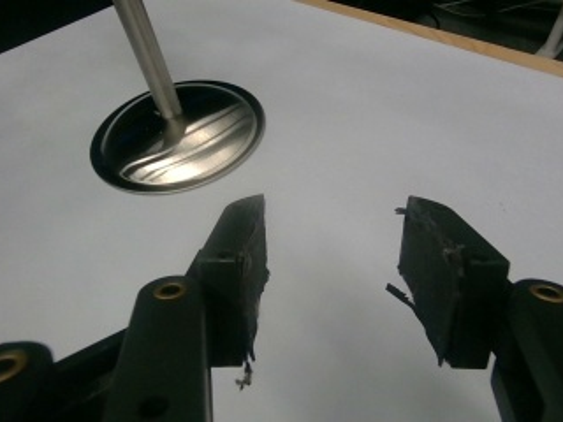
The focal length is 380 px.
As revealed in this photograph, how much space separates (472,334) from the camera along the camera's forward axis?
73 millimetres

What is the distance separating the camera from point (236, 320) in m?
0.075

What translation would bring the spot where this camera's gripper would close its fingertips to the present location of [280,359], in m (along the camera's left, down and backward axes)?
(0.014, 0.071, -0.088)

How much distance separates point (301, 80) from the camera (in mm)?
364

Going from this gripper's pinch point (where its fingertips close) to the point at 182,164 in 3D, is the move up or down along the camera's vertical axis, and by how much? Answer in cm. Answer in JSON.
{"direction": "up", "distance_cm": 4.2}

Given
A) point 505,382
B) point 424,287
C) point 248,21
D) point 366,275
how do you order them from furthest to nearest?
1. point 248,21
2. point 366,275
3. point 424,287
4. point 505,382

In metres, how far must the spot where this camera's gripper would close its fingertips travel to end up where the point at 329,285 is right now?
0.119

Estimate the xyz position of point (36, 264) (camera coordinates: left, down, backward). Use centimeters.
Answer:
(16.1, 3.5, -25.7)

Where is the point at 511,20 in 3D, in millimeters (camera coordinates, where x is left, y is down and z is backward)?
(-1019, -848, -1643)

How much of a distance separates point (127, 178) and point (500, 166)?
0.910 ft

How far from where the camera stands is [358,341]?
20.2 cm

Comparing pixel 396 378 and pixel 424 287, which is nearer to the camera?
pixel 424 287

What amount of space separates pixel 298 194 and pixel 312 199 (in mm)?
11

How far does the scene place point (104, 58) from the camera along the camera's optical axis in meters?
0.430

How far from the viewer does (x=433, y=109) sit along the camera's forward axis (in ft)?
1.041

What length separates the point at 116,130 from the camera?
33.1 cm

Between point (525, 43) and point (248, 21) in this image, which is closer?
point (248, 21)

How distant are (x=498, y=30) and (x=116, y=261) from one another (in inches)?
74.28

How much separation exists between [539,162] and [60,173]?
1.205 feet

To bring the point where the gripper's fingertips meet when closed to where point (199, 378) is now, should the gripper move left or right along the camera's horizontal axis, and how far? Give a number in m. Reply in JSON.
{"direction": "left", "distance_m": 0.024}

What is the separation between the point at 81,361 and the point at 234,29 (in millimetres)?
448

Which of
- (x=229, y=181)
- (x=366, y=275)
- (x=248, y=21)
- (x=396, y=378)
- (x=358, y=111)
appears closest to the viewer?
(x=396, y=378)

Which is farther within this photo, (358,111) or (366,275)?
(358,111)

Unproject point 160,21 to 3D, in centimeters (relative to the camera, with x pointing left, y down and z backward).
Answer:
(14.8, -23.3, -47.5)

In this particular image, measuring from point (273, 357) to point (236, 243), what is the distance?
14.2 centimetres

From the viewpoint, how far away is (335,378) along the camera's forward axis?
191mm

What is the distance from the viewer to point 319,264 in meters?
0.234
